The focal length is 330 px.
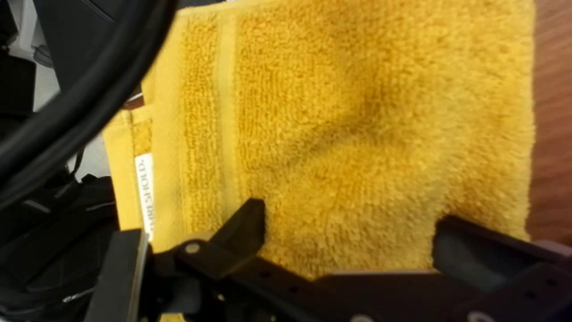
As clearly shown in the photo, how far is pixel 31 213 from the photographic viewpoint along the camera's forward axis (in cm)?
73.8

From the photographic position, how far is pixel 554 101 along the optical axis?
0.143 m

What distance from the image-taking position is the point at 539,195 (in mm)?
143

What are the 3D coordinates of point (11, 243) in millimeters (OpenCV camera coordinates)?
(-571, 167, 679)

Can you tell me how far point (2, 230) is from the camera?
68.8 centimetres

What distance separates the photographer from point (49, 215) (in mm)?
751

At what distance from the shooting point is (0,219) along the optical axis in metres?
0.702

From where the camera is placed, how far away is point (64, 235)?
70.9cm

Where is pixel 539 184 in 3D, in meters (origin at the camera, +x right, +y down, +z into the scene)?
(0.110, 0.010, 0.143)

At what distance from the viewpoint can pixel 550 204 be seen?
0.143 m

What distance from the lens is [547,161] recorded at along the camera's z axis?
14.2cm
